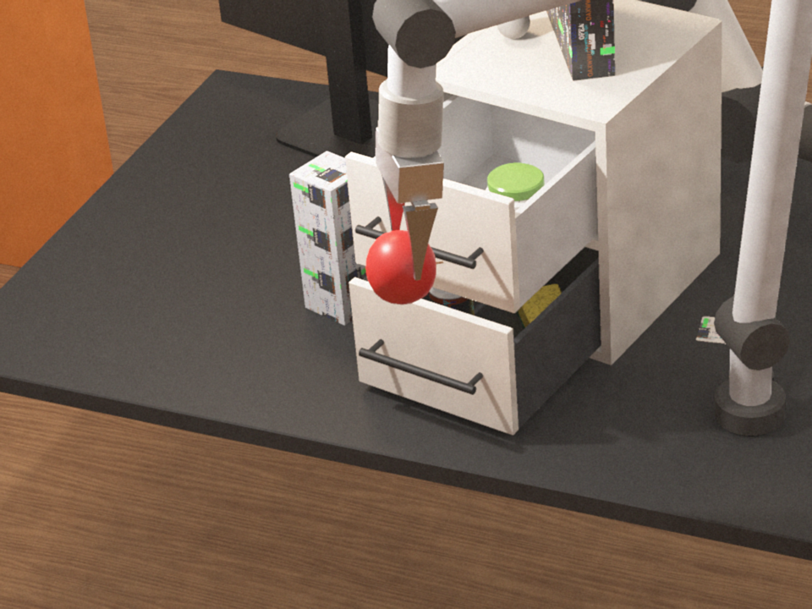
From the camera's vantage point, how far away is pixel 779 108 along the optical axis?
7.820 feet

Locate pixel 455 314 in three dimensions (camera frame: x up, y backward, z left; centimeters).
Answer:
(-1.1, -257.1, -5.8)

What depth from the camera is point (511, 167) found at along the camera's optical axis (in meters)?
2.595

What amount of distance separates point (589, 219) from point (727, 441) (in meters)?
0.313

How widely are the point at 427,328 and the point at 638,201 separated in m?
0.311

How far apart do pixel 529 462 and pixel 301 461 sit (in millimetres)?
1216

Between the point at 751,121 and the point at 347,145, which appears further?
the point at 347,145

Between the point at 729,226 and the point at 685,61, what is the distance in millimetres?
374

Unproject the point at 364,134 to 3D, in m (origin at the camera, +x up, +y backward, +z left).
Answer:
(0.250, -3.226, 0.061)

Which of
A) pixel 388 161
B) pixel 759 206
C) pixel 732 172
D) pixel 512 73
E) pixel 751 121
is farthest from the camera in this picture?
pixel 732 172

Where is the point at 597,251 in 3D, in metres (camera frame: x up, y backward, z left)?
(0.068, -2.792, -0.245)

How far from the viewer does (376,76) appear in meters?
4.898

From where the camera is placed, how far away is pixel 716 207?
288.6cm

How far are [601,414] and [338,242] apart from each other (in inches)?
16.11

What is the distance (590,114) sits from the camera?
8.432 ft

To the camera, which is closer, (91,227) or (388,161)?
(388,161)

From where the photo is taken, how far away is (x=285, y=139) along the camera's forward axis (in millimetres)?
3256

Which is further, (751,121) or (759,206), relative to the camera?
(751,121)

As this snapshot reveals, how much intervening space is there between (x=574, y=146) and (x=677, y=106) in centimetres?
14.1

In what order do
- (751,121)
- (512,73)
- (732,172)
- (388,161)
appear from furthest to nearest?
1. (732,172)
2. (751,121)
3. (512,73)
4. (388,161)

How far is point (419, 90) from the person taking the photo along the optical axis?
2210 mm

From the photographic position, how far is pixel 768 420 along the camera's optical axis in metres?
2.591

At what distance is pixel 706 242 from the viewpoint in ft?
9.479
